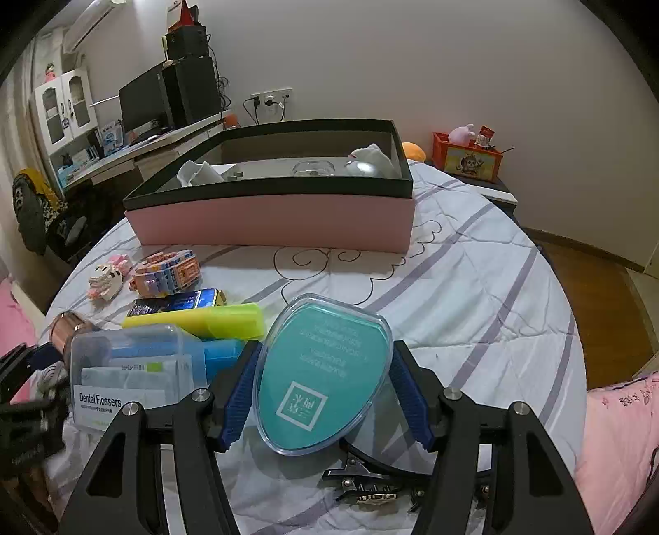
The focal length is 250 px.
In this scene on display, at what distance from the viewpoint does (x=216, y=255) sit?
0.657 feet

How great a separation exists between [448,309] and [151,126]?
1.910 meters

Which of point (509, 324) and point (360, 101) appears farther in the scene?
point (360, 101)

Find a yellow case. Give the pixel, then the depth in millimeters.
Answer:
[198,321], 130 millimeters

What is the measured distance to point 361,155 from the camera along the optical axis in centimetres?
20.7

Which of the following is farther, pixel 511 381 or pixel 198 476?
pixel 511 381

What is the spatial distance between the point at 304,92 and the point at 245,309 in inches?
52.57

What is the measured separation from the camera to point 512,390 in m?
0.099

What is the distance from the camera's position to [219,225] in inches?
7.68

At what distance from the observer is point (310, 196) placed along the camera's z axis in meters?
0.165

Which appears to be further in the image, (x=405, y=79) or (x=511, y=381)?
(x=405, y=79)

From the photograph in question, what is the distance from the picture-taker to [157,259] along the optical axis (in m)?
0.165

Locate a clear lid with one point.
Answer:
[323, 371]

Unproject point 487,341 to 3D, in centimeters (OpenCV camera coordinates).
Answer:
(9.5, 3.4, 12.2)

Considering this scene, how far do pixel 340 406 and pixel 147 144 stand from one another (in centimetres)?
129.4

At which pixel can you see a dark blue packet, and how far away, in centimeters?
[177, 303], 15.0 centimeters

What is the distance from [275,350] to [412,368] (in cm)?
5.7

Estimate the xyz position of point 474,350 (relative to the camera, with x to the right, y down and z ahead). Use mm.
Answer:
(83, 38, 120)

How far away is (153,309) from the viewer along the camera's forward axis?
147 mm

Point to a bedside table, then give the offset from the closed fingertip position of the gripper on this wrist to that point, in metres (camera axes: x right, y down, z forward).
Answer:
(504, 195), offset (0.796, -0.421, 0.737)

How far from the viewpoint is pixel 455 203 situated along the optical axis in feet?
0.749
